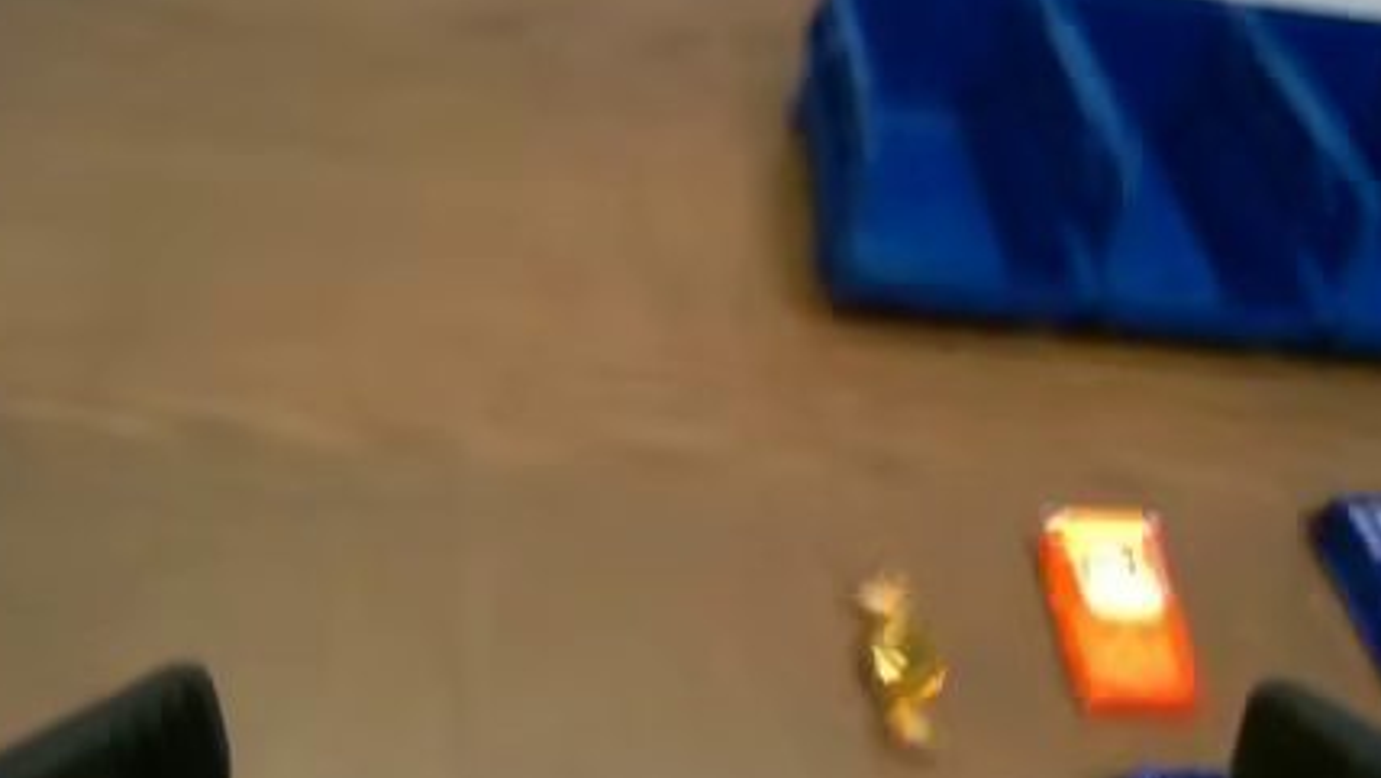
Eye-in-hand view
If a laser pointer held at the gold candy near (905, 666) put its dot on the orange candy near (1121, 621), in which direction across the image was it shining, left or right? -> right
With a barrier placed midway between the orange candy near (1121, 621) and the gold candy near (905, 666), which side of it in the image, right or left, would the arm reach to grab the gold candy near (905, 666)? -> left
